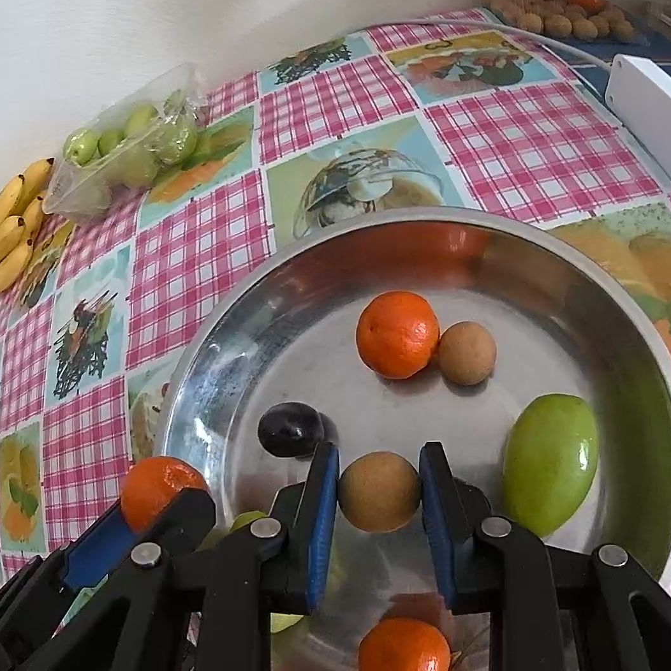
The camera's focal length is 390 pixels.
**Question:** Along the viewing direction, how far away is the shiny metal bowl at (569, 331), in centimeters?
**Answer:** 15.9 centimeters

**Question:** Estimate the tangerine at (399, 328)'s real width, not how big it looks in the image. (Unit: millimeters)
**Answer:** 34 millimeters

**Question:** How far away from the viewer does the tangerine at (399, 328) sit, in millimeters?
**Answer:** 156 millimeters

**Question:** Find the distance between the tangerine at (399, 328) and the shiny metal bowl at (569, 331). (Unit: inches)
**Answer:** 3.0 inches

